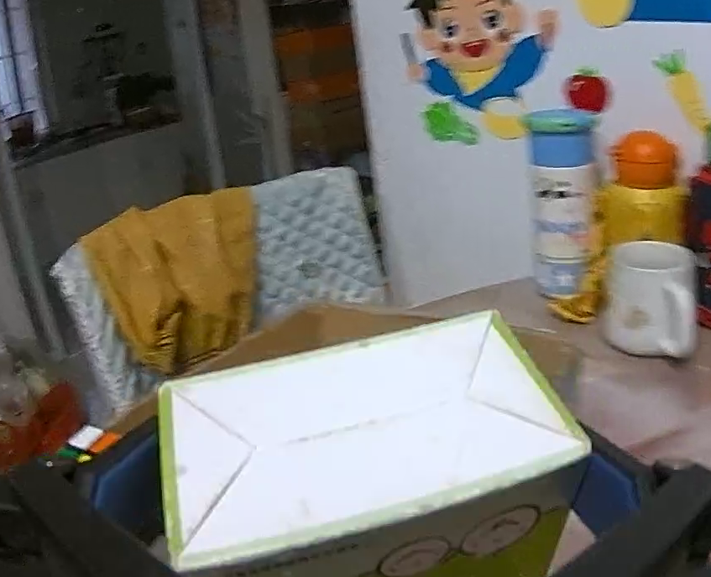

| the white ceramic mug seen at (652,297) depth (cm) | 49.4 |
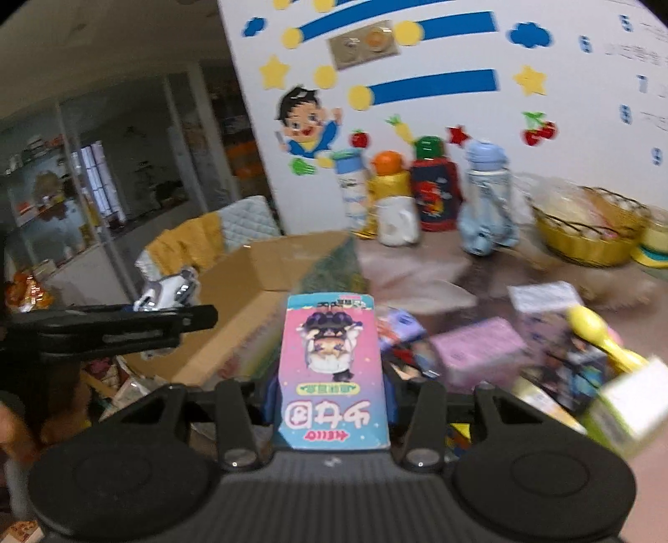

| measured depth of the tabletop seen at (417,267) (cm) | 51.8 |
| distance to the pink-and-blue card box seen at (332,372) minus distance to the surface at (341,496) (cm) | 6.4 |
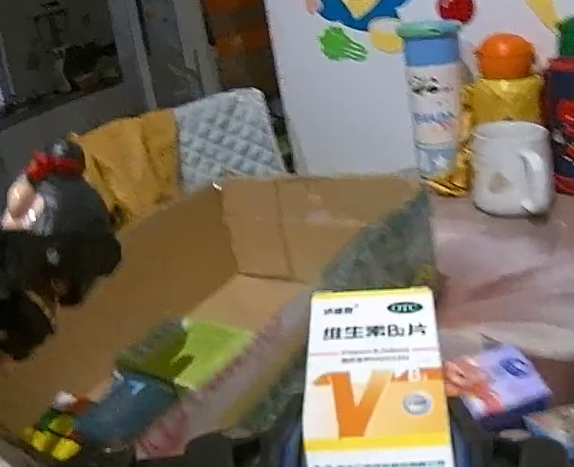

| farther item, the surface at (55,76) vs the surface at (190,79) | surface at (55,76) |
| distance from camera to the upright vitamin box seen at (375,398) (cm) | 11.8 |
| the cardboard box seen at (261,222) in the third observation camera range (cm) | 51.0 |
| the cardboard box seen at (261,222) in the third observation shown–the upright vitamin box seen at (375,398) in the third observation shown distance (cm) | 39.7 |
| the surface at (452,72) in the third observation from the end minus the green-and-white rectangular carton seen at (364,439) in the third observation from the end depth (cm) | 65.0 |
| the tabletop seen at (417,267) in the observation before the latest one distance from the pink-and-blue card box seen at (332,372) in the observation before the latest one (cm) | 43.9 |
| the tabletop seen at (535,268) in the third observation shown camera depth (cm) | 45.9 |
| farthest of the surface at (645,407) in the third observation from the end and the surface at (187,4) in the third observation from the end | surface at (187,4) in the third observation from the end |
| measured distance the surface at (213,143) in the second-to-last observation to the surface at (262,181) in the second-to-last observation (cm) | 65.4 |
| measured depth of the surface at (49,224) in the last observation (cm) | 21.7 |
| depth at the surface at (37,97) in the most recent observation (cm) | 402.4 |
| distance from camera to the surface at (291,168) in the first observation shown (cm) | 305.4 |
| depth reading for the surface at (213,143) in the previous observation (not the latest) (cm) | 263.8 |
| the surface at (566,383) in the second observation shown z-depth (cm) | 19.3 |
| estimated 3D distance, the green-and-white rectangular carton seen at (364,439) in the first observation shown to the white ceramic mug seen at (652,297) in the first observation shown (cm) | 46.0 |
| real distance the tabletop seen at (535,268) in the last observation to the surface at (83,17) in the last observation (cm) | 440.7 |
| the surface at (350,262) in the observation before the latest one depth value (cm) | 42.0 |
